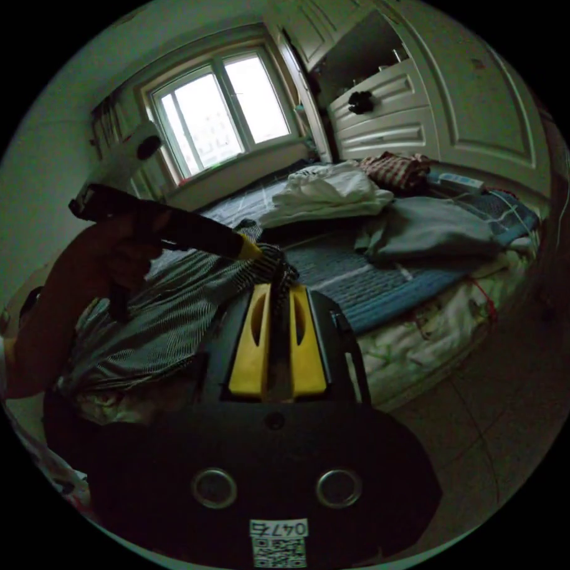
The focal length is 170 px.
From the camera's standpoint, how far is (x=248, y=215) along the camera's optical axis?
119.0cm

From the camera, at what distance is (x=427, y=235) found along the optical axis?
13.33 inches

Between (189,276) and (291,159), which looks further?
(291,159)

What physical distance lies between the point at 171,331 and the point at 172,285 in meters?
0.33

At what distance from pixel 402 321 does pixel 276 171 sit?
117.53 inches

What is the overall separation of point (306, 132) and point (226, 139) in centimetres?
137.9

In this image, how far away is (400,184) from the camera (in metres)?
0.58

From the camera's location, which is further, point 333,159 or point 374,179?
point 333,159

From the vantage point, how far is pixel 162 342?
0.41m

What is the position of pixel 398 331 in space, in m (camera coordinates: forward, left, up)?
(0.261, -0.198, -0.079)

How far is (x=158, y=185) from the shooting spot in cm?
222.4

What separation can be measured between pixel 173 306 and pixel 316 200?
60.9 centimetres

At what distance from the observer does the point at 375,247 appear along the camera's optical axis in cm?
38.4

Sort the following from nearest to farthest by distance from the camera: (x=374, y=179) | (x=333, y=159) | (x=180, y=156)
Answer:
(x=374, y=179) < (x=333, y=159) < (x=180, y=156)

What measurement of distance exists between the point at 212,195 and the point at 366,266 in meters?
2.93

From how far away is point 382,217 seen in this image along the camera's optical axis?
47.8 centimetres

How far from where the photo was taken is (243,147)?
239.6 cm

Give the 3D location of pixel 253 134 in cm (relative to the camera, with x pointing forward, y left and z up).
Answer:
(232.1, 54.4, 255.7)

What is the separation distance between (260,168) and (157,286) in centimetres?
258.9

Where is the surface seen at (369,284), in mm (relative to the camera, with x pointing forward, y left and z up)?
(348, -179, 2)

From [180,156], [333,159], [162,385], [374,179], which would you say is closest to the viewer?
[162,385]

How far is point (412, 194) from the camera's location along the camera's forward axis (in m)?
0.57
